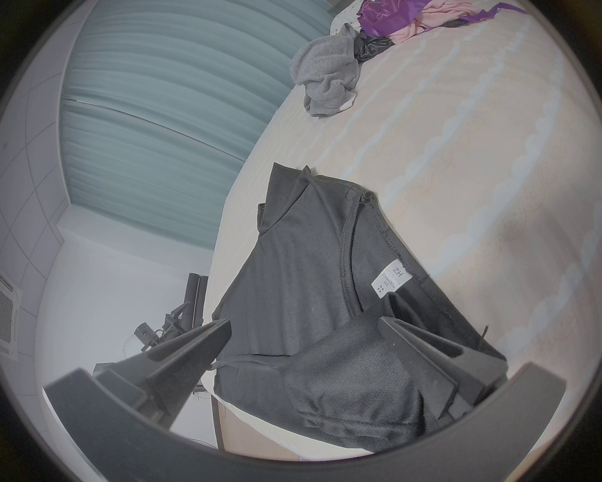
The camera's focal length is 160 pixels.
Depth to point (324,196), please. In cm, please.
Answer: 20.4 cm
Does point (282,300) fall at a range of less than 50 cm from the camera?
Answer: yes
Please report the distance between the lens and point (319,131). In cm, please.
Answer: 29.4 cm
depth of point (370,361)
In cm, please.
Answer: 10.4 cm
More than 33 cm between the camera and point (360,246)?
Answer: no
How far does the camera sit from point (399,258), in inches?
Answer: 4.6 in
